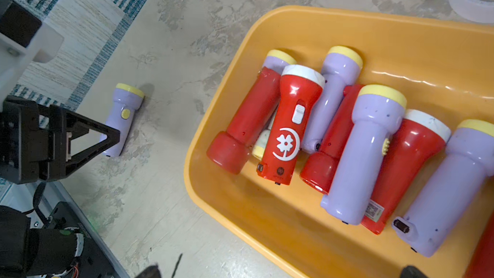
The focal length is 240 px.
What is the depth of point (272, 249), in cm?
22.5
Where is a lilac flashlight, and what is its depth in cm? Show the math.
Position in the image: (380, 104)
Endpoints: (341, 220), (387, 86)
Size in pixels = √((387 − 341)² + (220 − 86)²) = 142 px
True size ≈ 12.4 cm
Distance = focal length × true size / size in pixels = 240 × 12.4 / 142 = 21.0 cm
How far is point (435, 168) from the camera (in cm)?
25.0
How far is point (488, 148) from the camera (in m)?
0.207
